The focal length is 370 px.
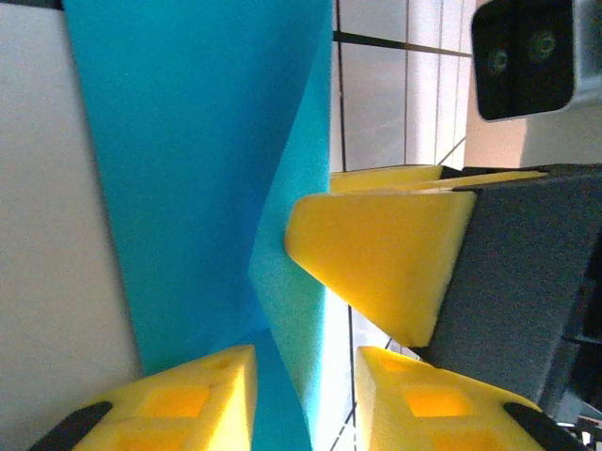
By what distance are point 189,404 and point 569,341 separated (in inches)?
3.49

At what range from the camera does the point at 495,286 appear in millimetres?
74

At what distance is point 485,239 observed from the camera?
7.2 cm

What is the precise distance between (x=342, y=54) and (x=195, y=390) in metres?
0.140

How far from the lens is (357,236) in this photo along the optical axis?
80 millimetres

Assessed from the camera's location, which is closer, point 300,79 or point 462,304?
point 462,304

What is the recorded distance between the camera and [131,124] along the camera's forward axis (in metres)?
0.075

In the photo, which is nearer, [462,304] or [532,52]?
[462,304]

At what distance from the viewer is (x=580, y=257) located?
0.249 feet

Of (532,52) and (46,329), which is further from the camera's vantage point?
(532,52)

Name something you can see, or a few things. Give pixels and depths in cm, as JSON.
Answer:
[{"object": "sheet", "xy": [188, 169], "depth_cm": 8.9}]

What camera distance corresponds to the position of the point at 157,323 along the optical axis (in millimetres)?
87

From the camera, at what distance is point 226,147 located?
9.8 centimetres

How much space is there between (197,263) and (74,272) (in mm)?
30

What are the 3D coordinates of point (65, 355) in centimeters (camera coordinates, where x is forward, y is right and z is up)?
(7.0, -4.5, -2.4)

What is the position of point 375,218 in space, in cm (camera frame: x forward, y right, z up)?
(7.8, 1.6, 0.2)

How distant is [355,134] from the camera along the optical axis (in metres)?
0.177

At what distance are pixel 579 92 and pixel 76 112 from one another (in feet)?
0.438
